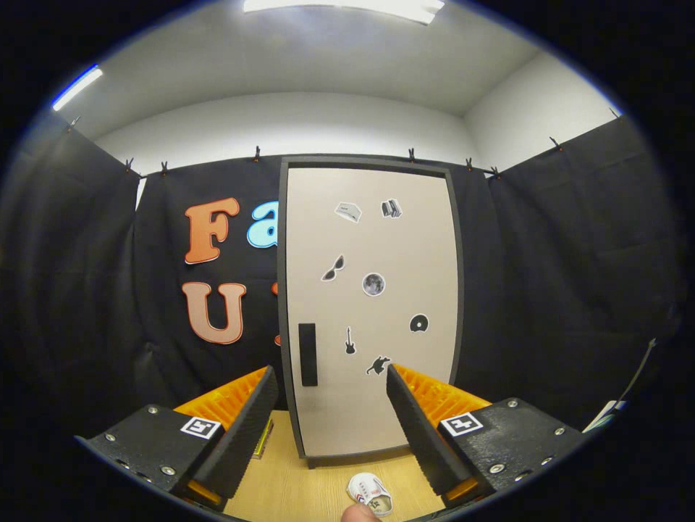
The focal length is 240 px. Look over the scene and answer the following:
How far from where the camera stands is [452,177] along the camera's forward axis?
1139 mm

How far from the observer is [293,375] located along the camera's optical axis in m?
0.367

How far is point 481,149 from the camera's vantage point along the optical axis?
4.928 ft

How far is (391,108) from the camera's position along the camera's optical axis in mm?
1450

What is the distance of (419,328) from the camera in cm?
41.1

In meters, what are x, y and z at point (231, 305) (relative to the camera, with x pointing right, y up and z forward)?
(-0.426, -0.185, 0.784)

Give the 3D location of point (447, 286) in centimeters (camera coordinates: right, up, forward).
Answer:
(19.5, -5.3, 42.9)

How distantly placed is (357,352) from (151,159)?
1.547m

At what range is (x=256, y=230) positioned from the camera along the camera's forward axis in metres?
0.850

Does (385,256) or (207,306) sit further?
(207,306)

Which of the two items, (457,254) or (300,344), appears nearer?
(300,344)

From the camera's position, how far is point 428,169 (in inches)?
18.00

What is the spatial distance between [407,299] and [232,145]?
1310 mm

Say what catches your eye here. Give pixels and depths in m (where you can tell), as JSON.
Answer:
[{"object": "dark vertical handle", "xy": [307, 355], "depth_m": 0.359}, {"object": "cable", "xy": [609, 414]}, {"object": "shoe cabinet", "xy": [371, 304], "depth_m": 0.402}, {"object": "small white shoe", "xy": [370, 493]}, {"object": "light wooden floor", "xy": [298, 485]}]

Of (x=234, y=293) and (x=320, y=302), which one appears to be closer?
(x=320, y=302)

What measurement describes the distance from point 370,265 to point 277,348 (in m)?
0.597

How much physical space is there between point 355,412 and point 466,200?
1202mm

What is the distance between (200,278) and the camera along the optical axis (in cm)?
79.1
